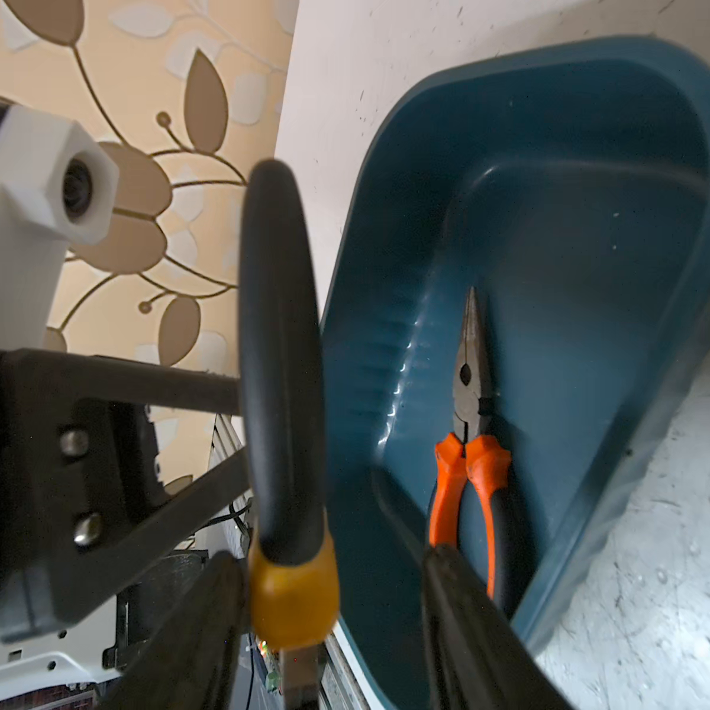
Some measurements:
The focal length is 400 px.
To line up with the orange pliers seen at <472, 457>, the gripper must shift right.
Measured along the approach axis, the fingertips are short of the orange pliers seen at <472, 457> by 9.2 centimetres.
